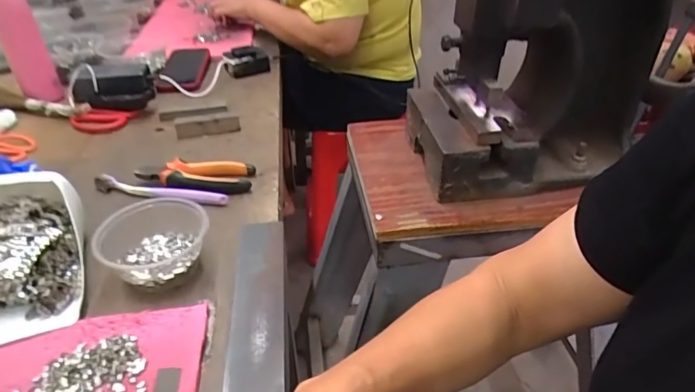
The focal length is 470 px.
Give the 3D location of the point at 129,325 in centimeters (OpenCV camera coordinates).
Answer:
(-19.5, 11.6, 41.9)

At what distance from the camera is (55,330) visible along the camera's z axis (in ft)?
1.38

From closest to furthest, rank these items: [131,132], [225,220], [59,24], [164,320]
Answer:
[164,320] < [225,220] < [131,132] < [59,24]

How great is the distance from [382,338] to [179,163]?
0.39 m

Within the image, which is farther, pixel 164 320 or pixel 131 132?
pixel 131 132

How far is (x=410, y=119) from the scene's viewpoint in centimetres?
76.0

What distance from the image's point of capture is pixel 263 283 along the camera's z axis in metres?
0.47

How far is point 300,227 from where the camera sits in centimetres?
146.0

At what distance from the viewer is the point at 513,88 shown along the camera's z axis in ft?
2.40

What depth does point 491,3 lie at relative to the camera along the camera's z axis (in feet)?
1.83

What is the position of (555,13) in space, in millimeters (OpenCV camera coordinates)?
(236, -207, 532)

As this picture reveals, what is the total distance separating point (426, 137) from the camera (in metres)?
0.66

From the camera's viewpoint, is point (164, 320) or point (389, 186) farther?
point (389, 186)

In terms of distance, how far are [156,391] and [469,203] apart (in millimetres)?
433

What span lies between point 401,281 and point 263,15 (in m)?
0.73

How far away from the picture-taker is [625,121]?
2.044ft

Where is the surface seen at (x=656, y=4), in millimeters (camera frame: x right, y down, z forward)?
(363, -225, 552)

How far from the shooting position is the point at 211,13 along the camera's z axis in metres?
1.12

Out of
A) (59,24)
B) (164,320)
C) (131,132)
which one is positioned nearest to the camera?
(164,320)

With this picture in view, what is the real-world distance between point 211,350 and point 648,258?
0.34 m

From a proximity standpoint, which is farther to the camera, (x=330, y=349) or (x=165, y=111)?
(x=330, y=349)

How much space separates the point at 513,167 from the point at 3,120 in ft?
2.56

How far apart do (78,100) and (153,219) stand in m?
0.37
